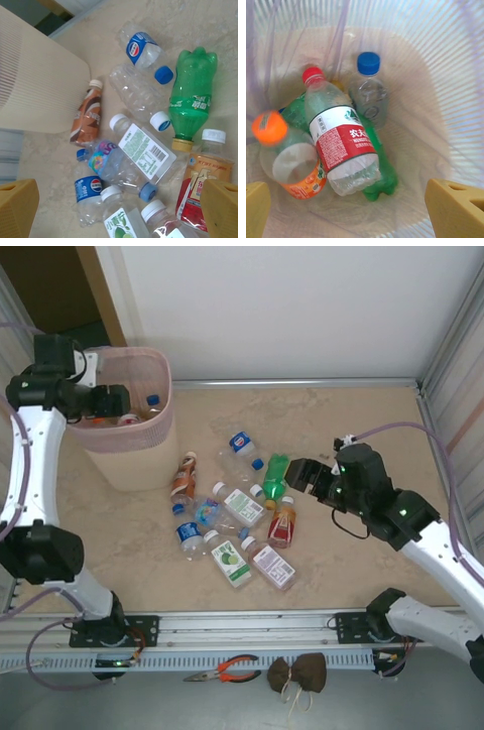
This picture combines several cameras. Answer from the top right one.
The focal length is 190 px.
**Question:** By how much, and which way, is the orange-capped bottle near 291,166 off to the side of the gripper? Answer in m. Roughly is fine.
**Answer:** 0.06 meters left or so.

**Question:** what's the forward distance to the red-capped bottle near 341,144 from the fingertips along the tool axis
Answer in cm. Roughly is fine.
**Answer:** Roughly 10 centimeters ahead of the tips.

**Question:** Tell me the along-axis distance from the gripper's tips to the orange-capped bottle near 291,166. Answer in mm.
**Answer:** Looks like 88 millimeters.

